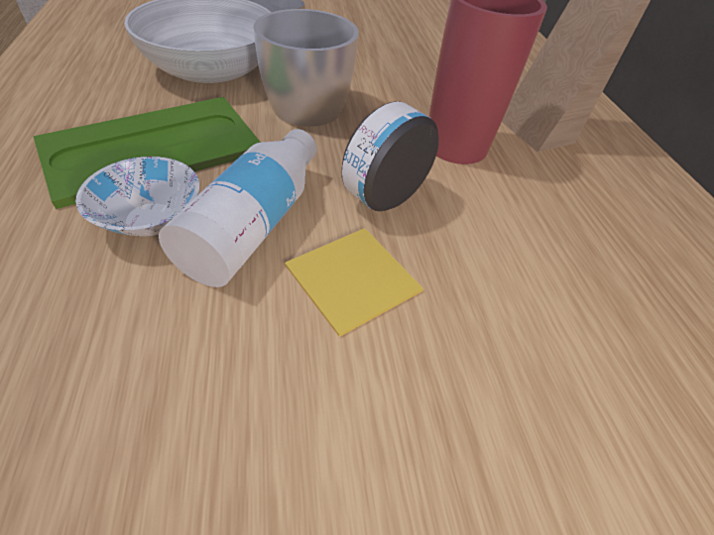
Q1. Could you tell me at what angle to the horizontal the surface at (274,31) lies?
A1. 88 degrees

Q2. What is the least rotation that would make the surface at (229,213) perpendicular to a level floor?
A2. 61 degrees

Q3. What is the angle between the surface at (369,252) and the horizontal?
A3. 0 degrees

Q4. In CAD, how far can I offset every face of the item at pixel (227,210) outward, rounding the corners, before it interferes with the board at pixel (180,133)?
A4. 3 centimetres

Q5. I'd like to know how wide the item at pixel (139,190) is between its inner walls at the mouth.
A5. 8 centimetres

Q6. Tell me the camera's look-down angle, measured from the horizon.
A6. 49 degrees

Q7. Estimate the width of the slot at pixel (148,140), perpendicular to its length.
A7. 4 centimetres

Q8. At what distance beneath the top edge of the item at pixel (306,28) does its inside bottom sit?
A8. 8 centimetres

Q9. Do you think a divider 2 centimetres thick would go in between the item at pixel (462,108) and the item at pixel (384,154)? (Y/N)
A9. Y

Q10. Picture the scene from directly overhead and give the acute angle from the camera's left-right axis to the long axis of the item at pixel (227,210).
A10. 67 degrees

